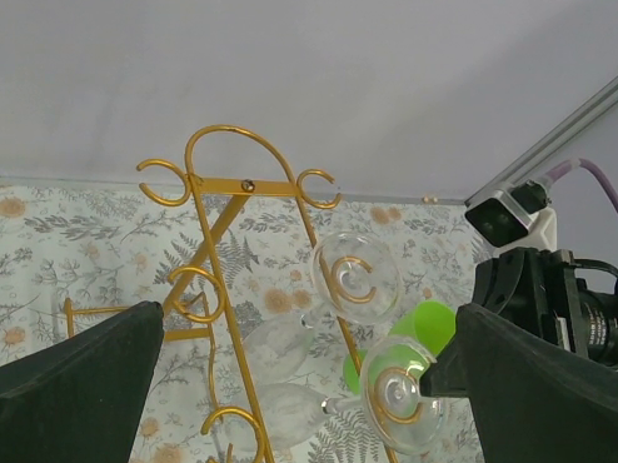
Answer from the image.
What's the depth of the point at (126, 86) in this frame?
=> 54.9 centimeters
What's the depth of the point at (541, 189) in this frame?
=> 35.9 centimeters
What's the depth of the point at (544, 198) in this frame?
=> 35.9 centimeters
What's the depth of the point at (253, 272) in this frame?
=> 69.9 centimeters
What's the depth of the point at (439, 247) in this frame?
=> 92.2 centimeters
